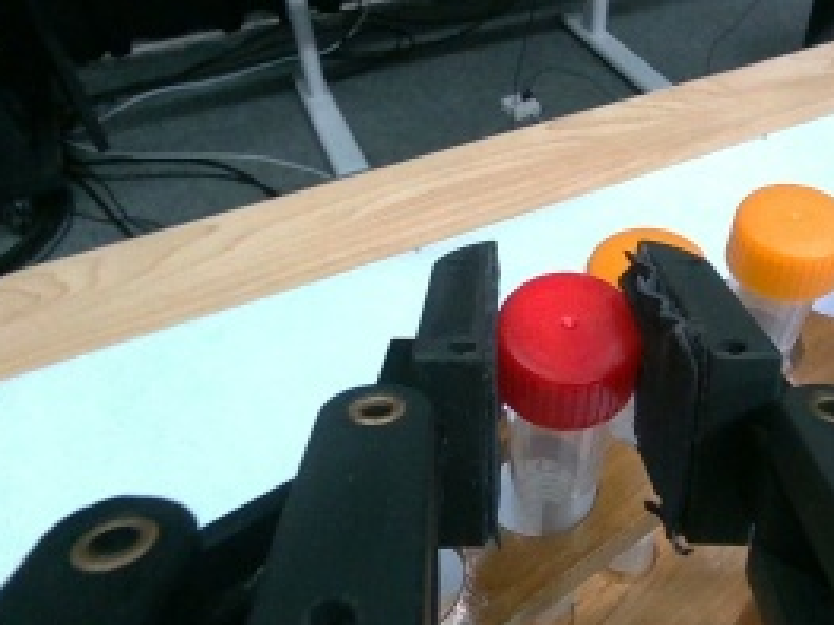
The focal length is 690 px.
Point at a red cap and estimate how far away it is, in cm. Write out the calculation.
Location: (569, 341)
Edges: (569, 274), (569, 429)
Span in the image = 429 - 274 = 155 px
Actual span ≈ 2.2 cm
Distance = focal length × actual span / span in the image = 690 × 2.2 / 155 = 9.8 cm
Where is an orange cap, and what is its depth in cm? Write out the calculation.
Location: (794, 233)
Edges: (772, 295), (807, 190)
Span in the image = √((807 - 772)² + (295 - 190)²) = 111 px
Actual span ≈ 2.1 cm
Distance = focal length × actual span / span in the image = 690 × 2.1 / 111 = 13.1 cm
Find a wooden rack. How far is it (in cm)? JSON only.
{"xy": [677, 613], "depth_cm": 17.8}
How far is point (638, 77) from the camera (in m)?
1.60
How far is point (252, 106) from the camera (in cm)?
165.9
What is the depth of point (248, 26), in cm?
194.6
